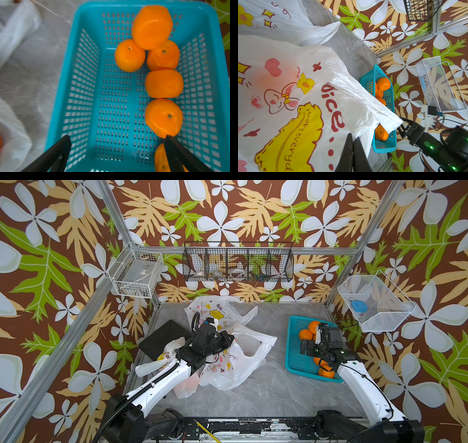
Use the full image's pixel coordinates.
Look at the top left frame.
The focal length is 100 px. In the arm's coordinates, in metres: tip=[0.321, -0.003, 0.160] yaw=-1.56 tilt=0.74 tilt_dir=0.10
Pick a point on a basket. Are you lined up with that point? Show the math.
Basket: pixel (84, 89)
Where the gripper would land if it went straight down: (122, 125)
Gap right in the image ~ -0.080 m
Gap up in the image ~ 0.072 m
Image right, in the arm's axes = (cos(yaw), sin(yaw)) = (cos(-1.56), sin(-1.56)) = (0.011, -1.000)
Image up, in the arm's axes = (-sin(yaw), cos(yaw)) = (1.000, 0.011)
Move = gap right * image right + gap up * image up = -0.080 * (0.011, -1.000) + 0.072 * (1.000, 0.011) = (0.071, 0.081) m
New position = tip + move = (0.321, -0.003) + (0.071, 0.081) = (0.392, 0.078) m
Distance to move = sqrt(0.071**2 + 0.081**2) = 0.108 m
Lined up (within 0.02 m)? 0.108 >= 0.02, so no
